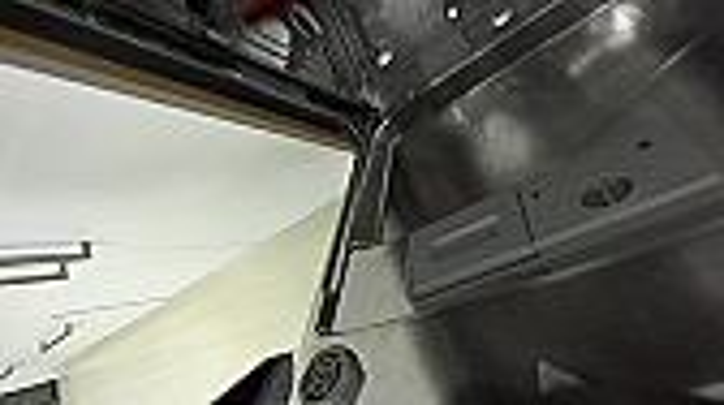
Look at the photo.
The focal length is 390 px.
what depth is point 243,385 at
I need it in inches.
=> 3.8
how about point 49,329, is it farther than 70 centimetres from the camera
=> Yes.
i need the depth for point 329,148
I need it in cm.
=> 75.4
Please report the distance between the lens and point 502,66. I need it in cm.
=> 63.9
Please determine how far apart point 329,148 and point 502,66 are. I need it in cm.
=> 33.6
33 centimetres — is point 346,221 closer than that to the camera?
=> No.
